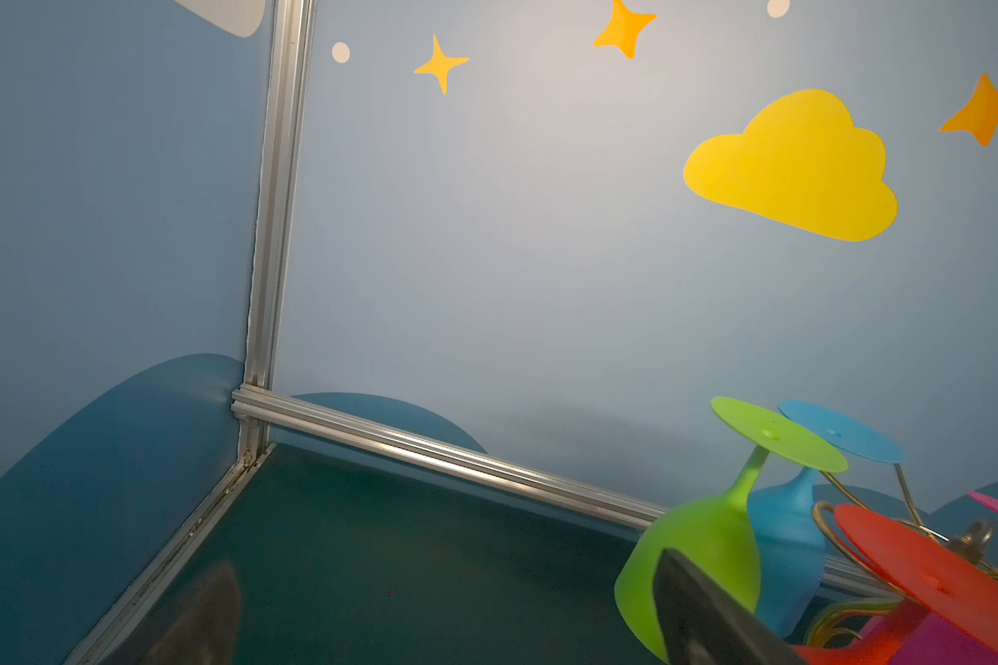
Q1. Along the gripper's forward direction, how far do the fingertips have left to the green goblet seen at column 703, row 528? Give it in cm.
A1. About 13.3 cm.

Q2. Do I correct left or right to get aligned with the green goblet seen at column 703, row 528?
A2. Right.

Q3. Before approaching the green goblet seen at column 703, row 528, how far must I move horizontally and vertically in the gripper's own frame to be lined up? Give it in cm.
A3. 17.9 cm to the right, 14.4 cm down.

